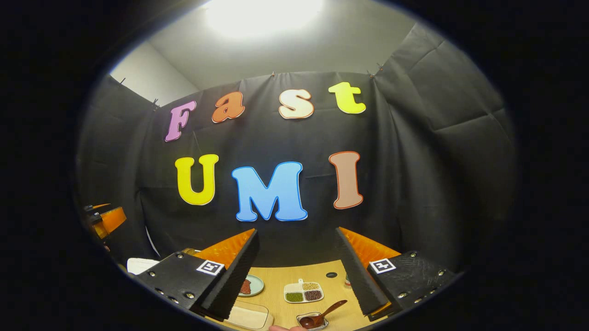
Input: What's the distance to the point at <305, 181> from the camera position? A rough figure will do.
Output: ~663 millimetres
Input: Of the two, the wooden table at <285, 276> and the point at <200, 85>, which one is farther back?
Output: the point at <200, 85>
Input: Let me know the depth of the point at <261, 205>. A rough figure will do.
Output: ~642 millimetres
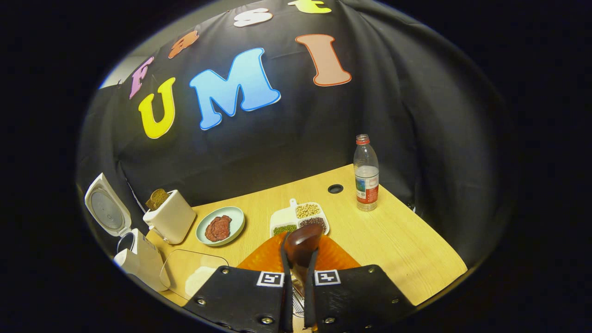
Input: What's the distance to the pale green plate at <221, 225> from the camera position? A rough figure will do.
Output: ~426 millimetres
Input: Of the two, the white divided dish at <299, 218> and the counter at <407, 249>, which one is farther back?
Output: the white divided dish
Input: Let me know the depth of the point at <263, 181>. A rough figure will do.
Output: ~585 millimetres
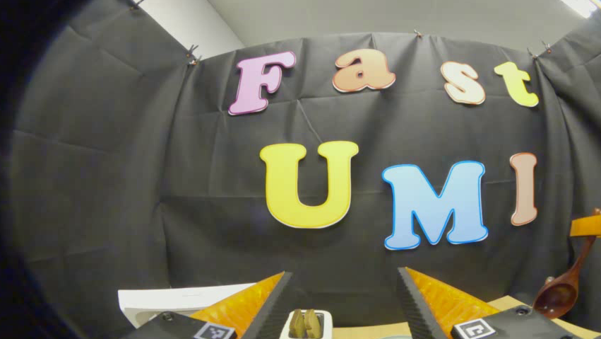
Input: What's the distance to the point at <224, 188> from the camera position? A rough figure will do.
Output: ~864 millimetres
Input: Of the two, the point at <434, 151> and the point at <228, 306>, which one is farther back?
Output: the point at <434, 151>
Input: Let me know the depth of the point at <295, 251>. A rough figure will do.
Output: ~745 millimetres
